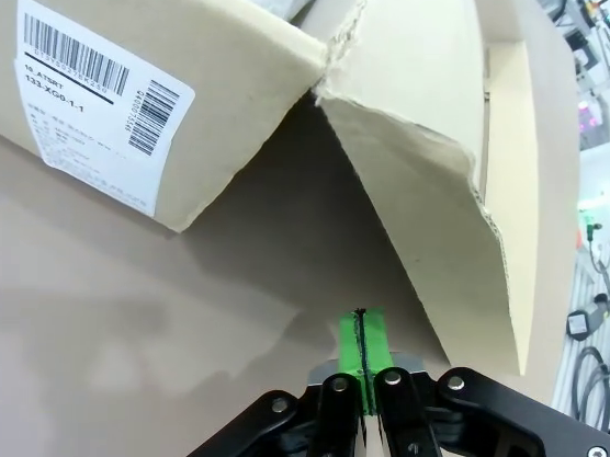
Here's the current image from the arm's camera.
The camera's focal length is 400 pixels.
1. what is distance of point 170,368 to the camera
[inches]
About 5.9 inches.
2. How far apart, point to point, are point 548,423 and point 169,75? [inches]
About 4.7 inches.
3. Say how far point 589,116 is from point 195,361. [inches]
About 111.9 inches.
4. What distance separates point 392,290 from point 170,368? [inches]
About 4.9 inches.
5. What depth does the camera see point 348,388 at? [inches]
About 4.1 inches.
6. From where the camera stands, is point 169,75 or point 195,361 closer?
Point 169,75.
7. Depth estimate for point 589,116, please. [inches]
About 82.2 inches.
